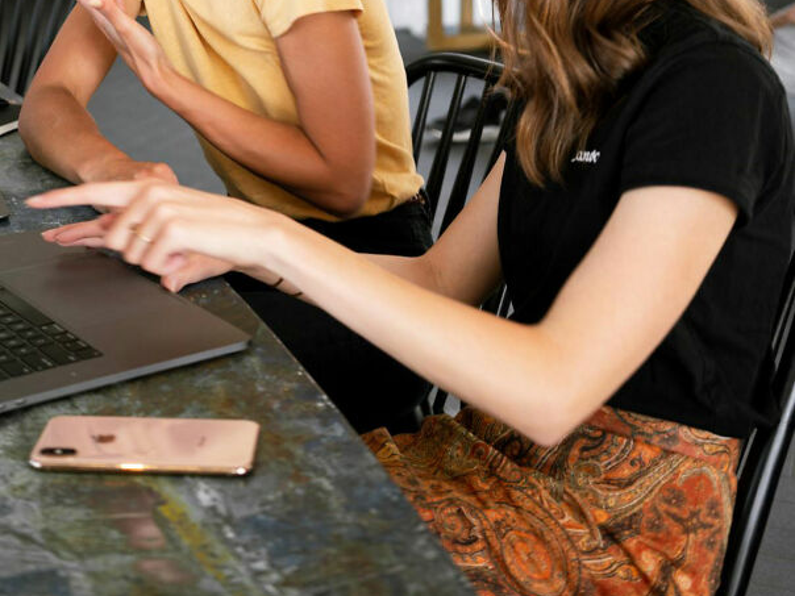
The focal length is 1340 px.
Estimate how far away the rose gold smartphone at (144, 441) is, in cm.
92.2
